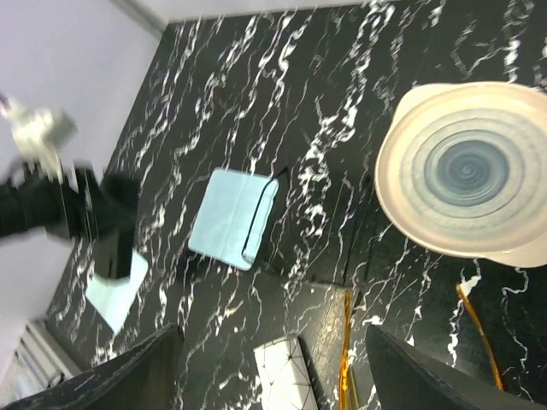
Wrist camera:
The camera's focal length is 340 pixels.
L/R of the pale blue cloth at [232, 192] w.r.t. gripper	Left.
forward gap from fingertips along the gripper's axis to the pale blue cloth at [232, 192]	25.3cm.
